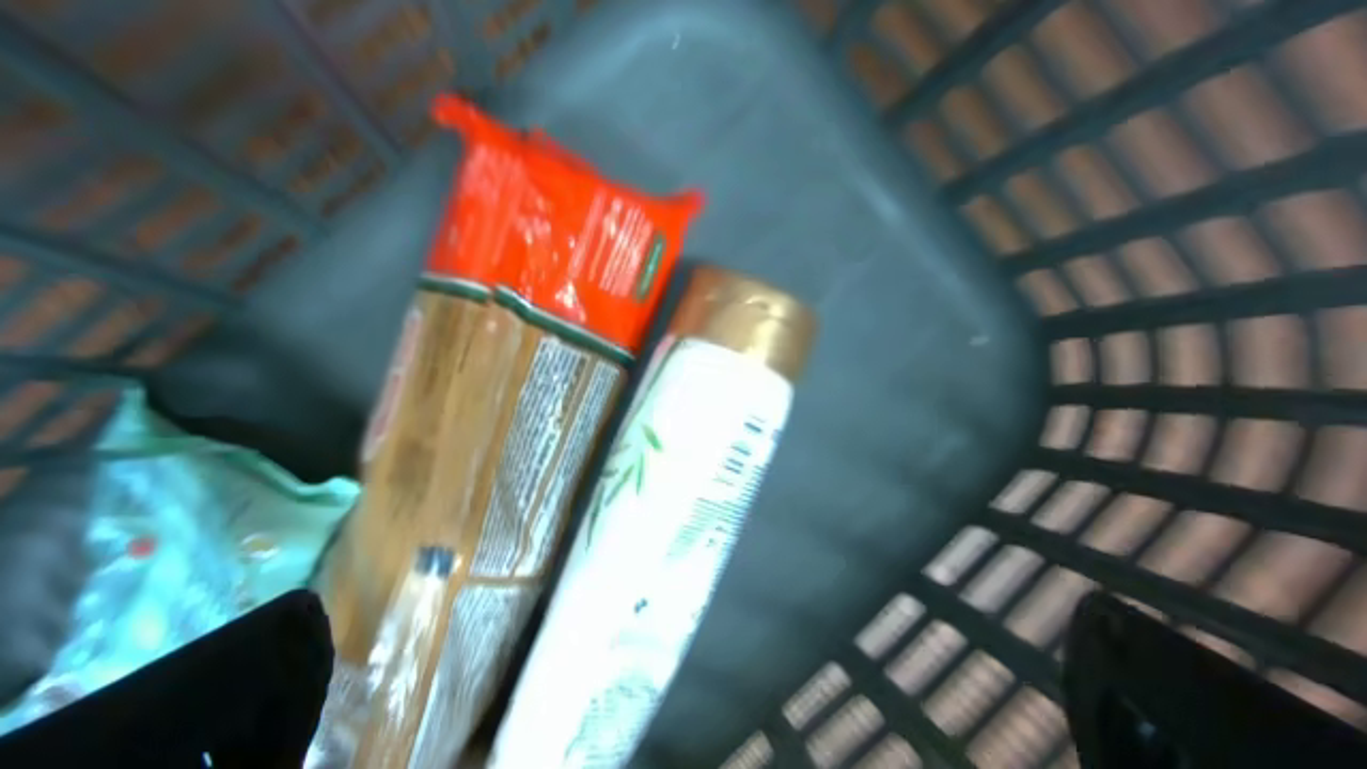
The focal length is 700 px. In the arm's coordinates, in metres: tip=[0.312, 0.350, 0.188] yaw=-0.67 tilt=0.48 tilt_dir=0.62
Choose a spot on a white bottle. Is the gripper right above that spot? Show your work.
White bottle: at (673, 513)
Spot straight below the gripper: (625, 499)
Error right in the image ≈ 0.014 m
Error up in the image ≈ -0.004 m
Image right, in the arm's axes = (cos(yaw), sin(yaw)) = (cos(-0.67), sin(-0.67)) = (0.784, -0.621)
Image up, in the arm's axes = (-sin(yaw), cos(yaw)) = (0.621, 0.784)
Move = error right * image right + error up * image up = 0.014 * (0.784, -0.621) + (-0.004) * (0.621, 0.784) = (0.008, -0.012) m
Goal = tip + move = (0.312, 0.350) + (0.008, -0.012) = (0.320, 0.338) m
Distance to move = sqrt(0.008^2 + (-0.012)^2) = 0.014 m
Lined up (within 0.02 m)? 0.014 < 0.02, so yes
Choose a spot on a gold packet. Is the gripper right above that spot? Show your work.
Gold packet: at (513, 406)
Spot straight below the gripper: (625, 499)
Error right in the image ≈ -0.035 m
Error up in the image ≈ 0.027 m
Image right, in the arm's axes = (cos(yaw), sin(yaw)) = (cos(-0.67), sin(-0.67)) = (0.784, -0.621)
Image up, in the arm's axes = (-sin(yaw), cos(yaw)) = (0.621, 0.784)
Move = error right * image right + error up * image up = -0.035 * (0.784, -0.621) + 0.027 * (0.621, 0.784) = (-0.011, 0.043) m
Goal = tip + move = (0.312, 0.350) + (-0.011, 0.043) = (0.301, 0.393) m
Distance to move = sqrt((-0.011)^2 + 0.043^2) = 0.044 m
Lined up (within 0.02 m)? 0.044 >= 0.02, so no
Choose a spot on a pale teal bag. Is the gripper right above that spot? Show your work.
Pale teal bag: at (148, 532)
Spot straight below the gripper: (625, 499)
Error right in the image ≈ -0.145 m
Error up in the image ≈ -0.012 m
Image right, in the arm's axes = (cos(yaw), sin(yaw)) = (cos(-0.67), sin(-0.67)) = (0.784, -0.621)
Image up, in the arm's axes = (-sin(yaw), cos(yaw)) = (0.621, 0.784)
Move = error right * image right + error up * image up = -0.145 * (0.784, -0.621) + (-0.012) * (0.621, 0.784) = (-0.121, 0.081) m
Goal = tip + move = (0.312, 0.350) + (-0.121, 0.081) = (0.191, 0.431) m
Distance to move = sqrt((-0.121)^2 + 0.081^2) = 0.146 m
Lined up (within 0.02 m)? 0.146 >= 0.02, so no
